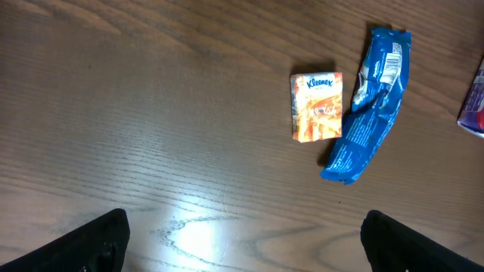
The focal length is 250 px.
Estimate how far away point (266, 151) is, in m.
0.299
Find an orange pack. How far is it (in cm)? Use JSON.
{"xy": [316, 88], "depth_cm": 25.9}
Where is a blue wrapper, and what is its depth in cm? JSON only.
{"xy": [383, 72], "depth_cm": 27.0}
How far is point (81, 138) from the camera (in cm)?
25.6
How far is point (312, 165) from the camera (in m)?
0.315
